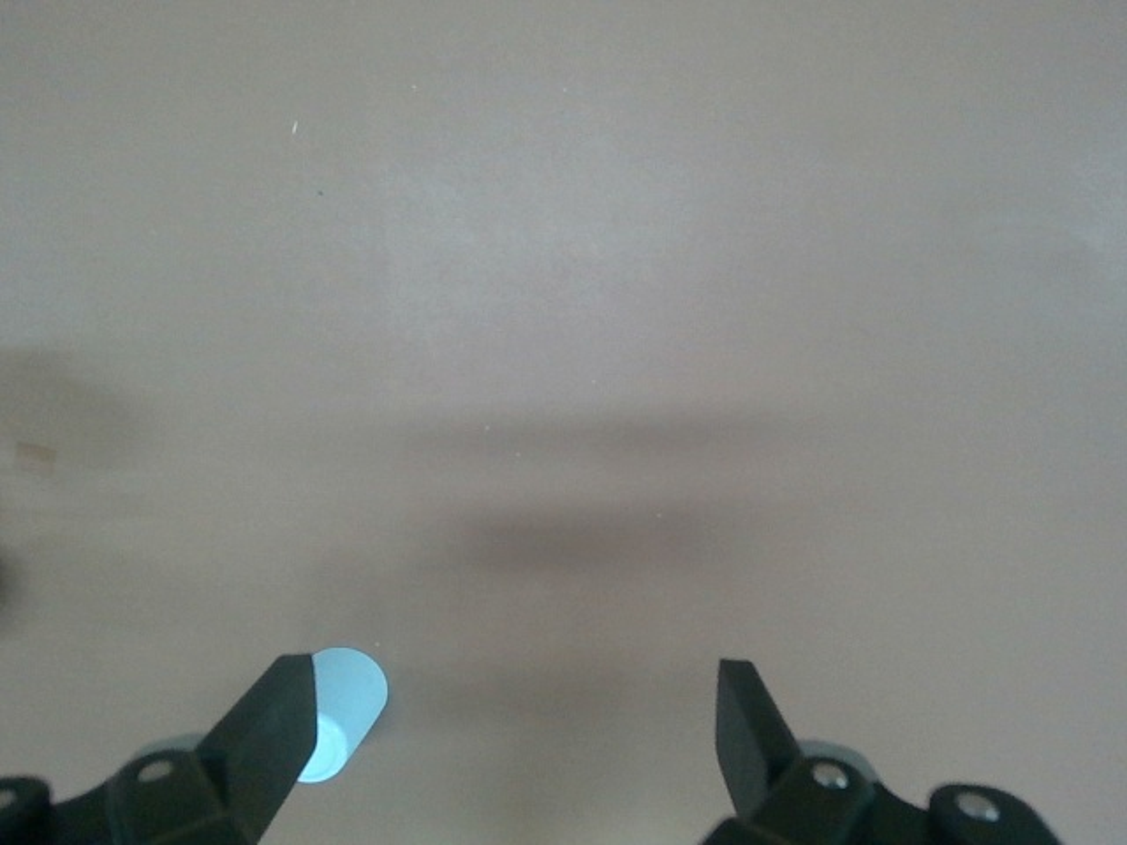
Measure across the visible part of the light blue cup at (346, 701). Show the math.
Real size ≈ 9.6 cm
Edge pixels: (339, 772), (353, 648)
Apparent size = √((353 − 339)² + (772 − 648)²) = 125 px
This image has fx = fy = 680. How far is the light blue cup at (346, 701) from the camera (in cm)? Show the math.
Depth = focal length × real size / apparent size = 680 × 9.6 / 125 = 52.2 cm
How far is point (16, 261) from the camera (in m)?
0.50
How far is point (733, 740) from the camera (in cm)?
13.5
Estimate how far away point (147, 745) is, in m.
0.57
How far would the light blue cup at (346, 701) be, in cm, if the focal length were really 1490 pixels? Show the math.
Depth = focal length × real size / apparent size = 1490 × 9.6 / 125 = 114.4 cm
